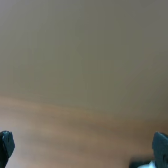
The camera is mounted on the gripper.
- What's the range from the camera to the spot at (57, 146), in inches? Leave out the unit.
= 20.7
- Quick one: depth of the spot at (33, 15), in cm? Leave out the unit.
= 55.2
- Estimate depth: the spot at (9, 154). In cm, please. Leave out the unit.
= 9.2
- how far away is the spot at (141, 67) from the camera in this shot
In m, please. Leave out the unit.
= 0.559
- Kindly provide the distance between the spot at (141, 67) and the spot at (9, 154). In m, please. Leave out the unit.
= 0.543
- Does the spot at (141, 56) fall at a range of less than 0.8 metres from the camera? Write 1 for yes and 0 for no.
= 1
